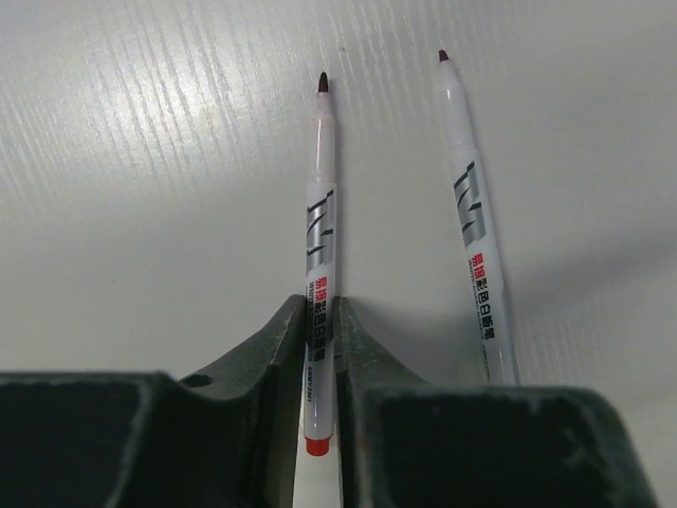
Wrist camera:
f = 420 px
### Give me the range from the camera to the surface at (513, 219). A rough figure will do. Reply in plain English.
Somewhere near 14 cm.

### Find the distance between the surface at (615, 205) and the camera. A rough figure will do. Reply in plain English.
The surface at (615, 205) sits about 14 cm away.

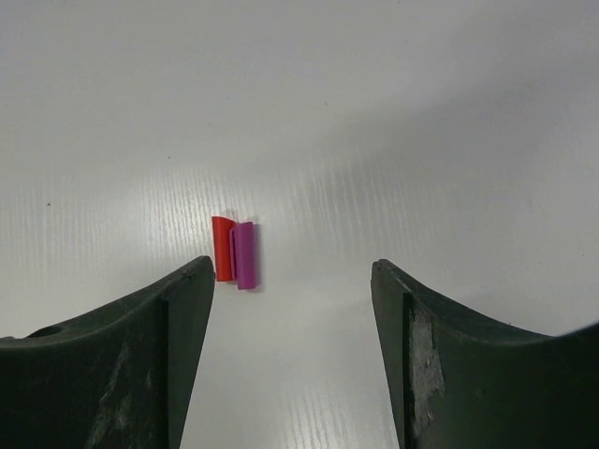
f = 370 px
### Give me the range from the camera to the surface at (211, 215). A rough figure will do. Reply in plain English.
Somewhere near 25 cm.

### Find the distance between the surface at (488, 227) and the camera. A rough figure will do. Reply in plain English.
The surface at (488, 227) sits about 20 cm away.

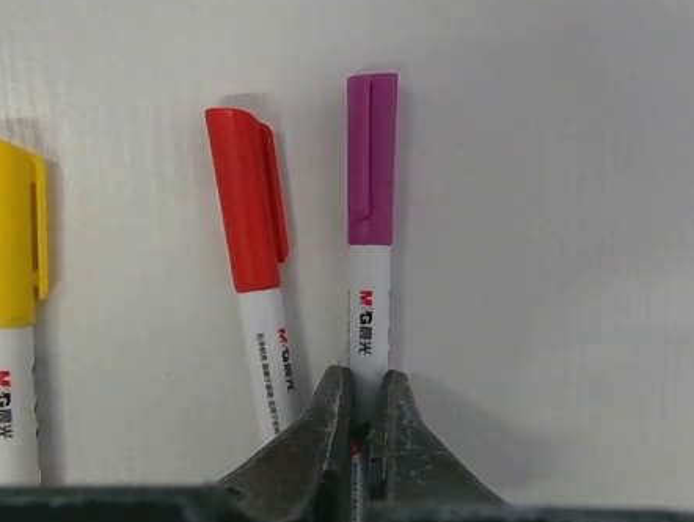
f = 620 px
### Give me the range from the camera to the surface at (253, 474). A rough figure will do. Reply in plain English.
Somewhere near 9 cm.

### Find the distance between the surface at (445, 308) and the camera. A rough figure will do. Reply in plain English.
The surface at (445, 308) sits about 15 cm away.

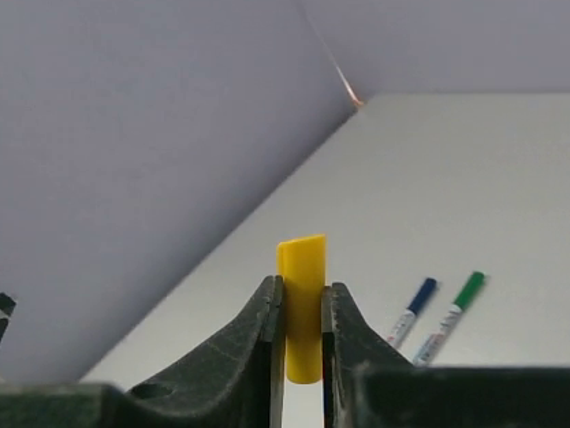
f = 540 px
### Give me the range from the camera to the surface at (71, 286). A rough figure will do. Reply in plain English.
Somewhere near 75 cm.

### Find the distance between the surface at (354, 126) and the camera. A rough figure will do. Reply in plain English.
The surface at (354, 126) sits about 87 cm away.

